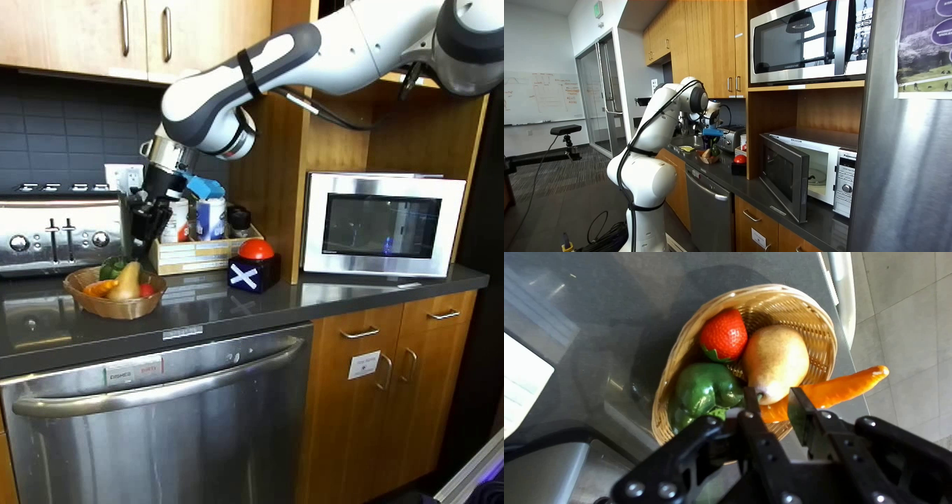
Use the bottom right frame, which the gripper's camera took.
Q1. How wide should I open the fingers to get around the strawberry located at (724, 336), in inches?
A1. 1.6 inches

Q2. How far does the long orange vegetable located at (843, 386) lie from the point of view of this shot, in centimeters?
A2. 19.9 centimeters

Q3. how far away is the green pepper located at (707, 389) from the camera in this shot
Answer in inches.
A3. 8.2 inches

